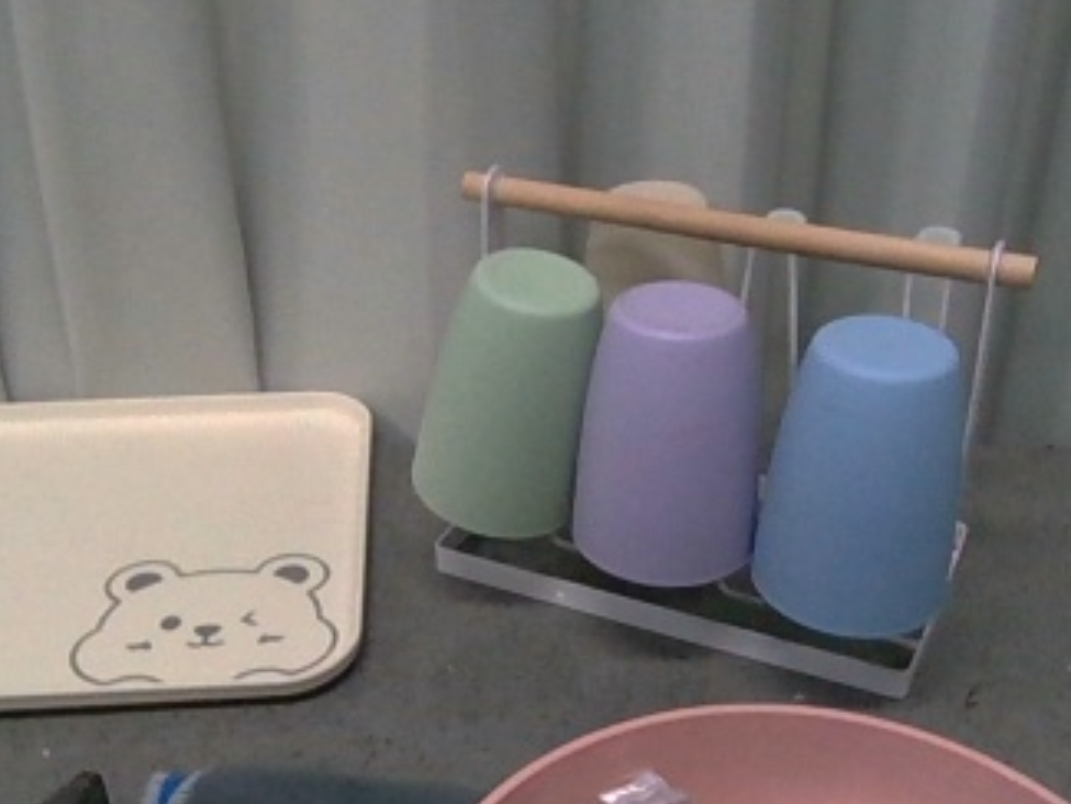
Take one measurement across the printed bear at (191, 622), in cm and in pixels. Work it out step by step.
Actual size ≈ 10.3 cm
Endpoints: (98, 627), (325, 617)
Size in the image = √((325 - 98)² + (627 - 617)²) = 227 px
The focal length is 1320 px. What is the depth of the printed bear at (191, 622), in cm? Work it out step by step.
Depth = focal length × actual size / size in the image = 1320 × 10.3 / 227 = 59.9 cm
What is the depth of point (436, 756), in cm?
53.2
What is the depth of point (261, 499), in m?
0.694
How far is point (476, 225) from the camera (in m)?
0.665
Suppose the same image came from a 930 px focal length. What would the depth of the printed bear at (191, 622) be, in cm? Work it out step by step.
Depth = focal length × actual size / size in the image = 930 × 10.3 / 227 = 42.2 cm
